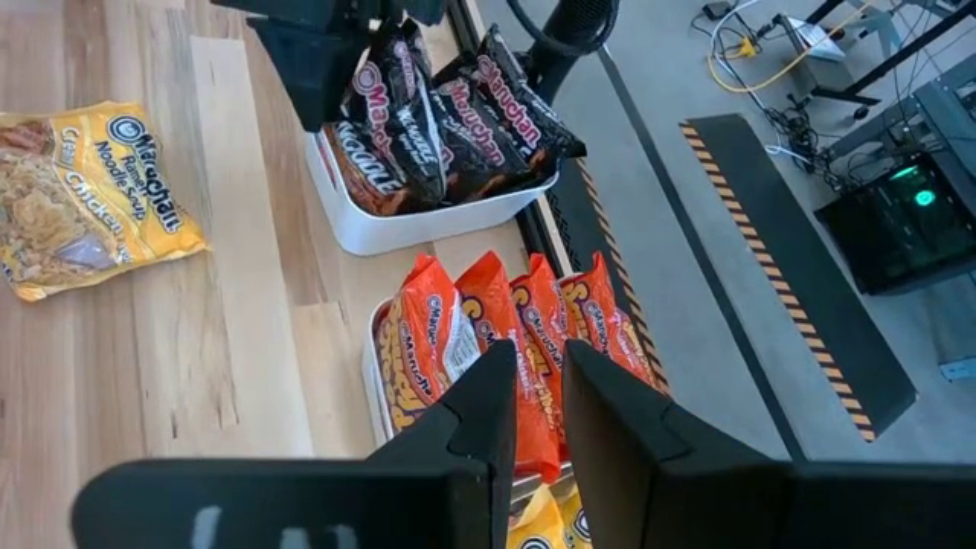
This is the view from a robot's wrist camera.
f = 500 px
**Question:** Scanning this photo from bottom to top, which of the Fire Noodle packet @ (x=429, y=351) or the yellow packet @ (x=96, y=221) do you reach last?
**Answer:** the yellow packet

**Question:** Would denying that the orange-red packet @ (x=604, y=327) is to the right of the Fire Noodle packet @ (x=429, y=351) be a mistake?
**Answer:** yes

**Question:** Scanning the photo from top to bottom, do you reach the yellow packet @ (x=96, y=221) after the orange-red packet @ (x=604, y=327)?
**Answer:** no

**Question:** Suppose the image is rotated so its right edge becomes the top edge. Would the Fire Noodle packet @ (x=429, y=351) be below or above the orange-red packet @ (x=604, y=327)?
**Answer:** below

